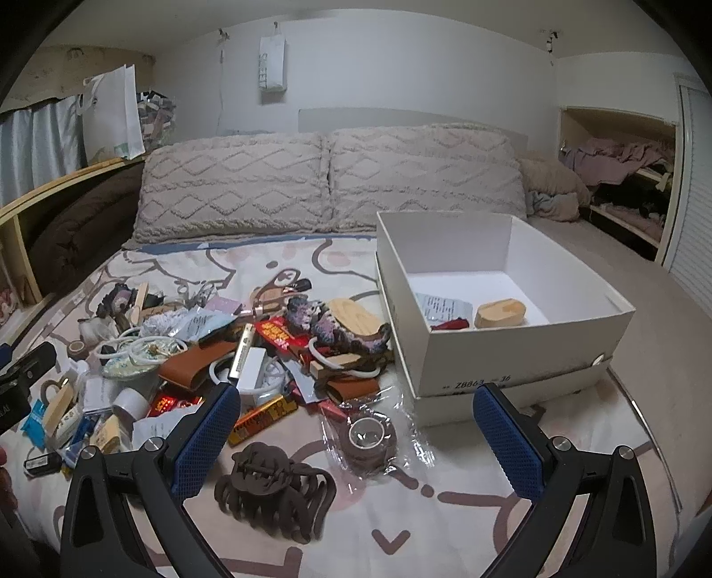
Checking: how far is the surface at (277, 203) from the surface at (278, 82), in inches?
26.5 inches
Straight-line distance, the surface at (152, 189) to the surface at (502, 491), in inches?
41.1 inches
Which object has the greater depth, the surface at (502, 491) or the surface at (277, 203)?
The surface at (277, 203)
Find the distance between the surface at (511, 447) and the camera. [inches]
2.8 inches
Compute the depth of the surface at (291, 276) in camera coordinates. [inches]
18.6 inches
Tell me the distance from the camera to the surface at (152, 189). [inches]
25.0 inches
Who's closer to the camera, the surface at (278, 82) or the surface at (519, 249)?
The surface at (519, 249)
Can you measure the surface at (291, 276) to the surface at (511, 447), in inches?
17.6 inches
